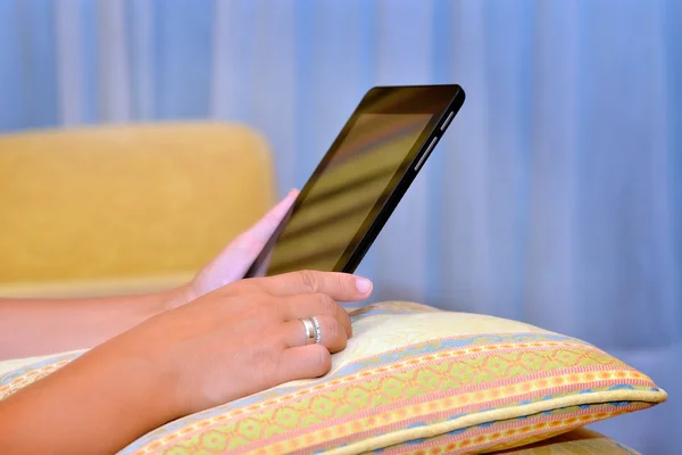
* **camera depth of the tablet:** 86.9 centimeters.
* **the spot at (58,325) z distance from camera:** 89.4 centimeters.
* **range to the spot at (343,389):** 68.8 centimeters.
* **viewer distance to the spot at (1,375):** 76.4 centimeters.
* **the spot at (484,345) z distance from camera:** 72.1 centimeters.
* **the spot at (58,325) to the tablet at pixel (359,179) straight line:** 24.2 centimeters.
